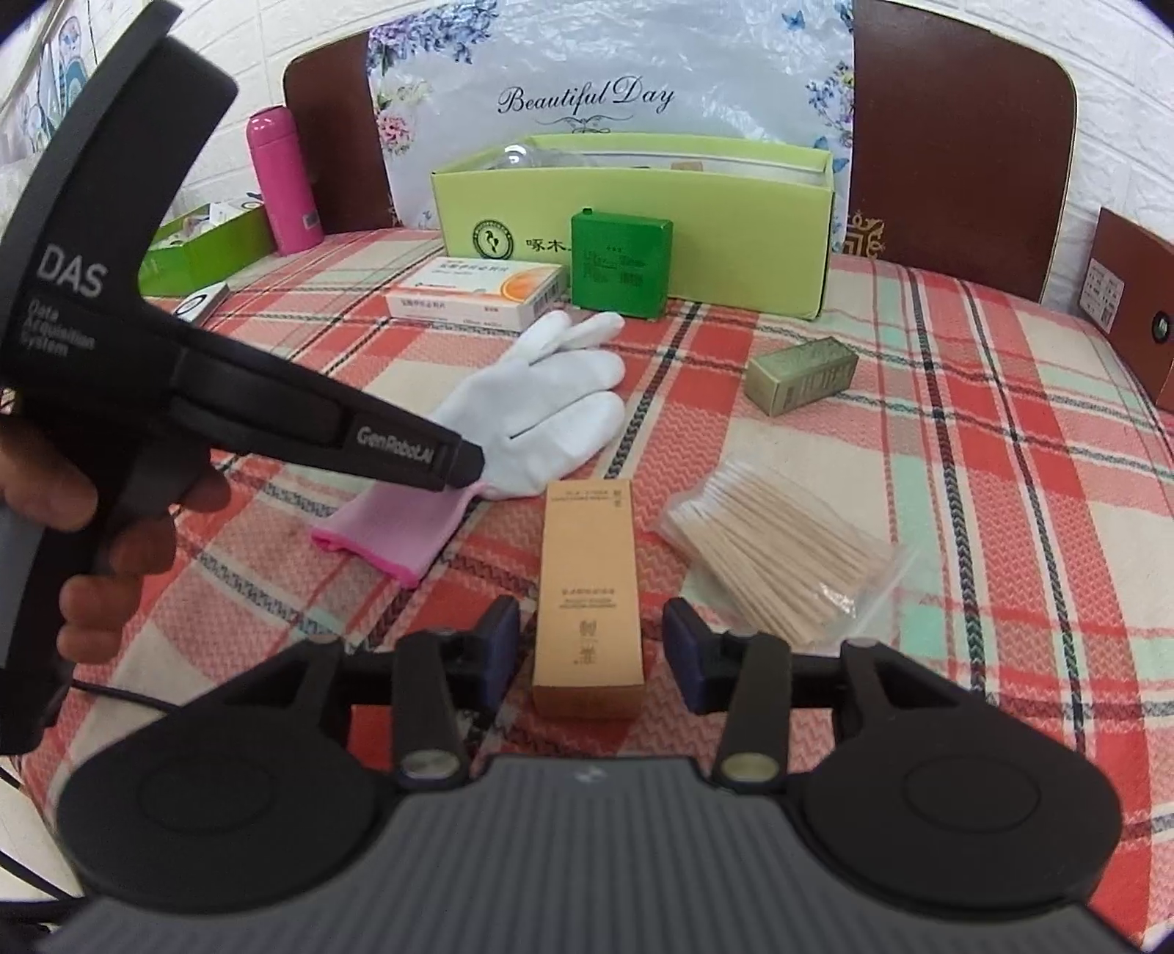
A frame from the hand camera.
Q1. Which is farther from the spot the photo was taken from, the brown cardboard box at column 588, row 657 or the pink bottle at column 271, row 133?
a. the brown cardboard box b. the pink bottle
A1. b.

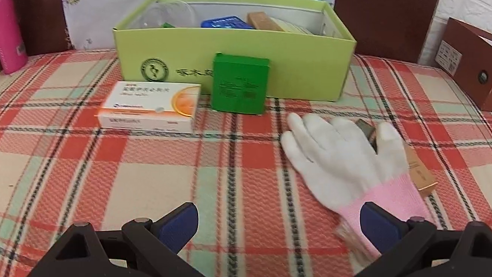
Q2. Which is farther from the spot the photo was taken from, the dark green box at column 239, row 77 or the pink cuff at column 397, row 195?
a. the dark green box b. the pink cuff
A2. a.

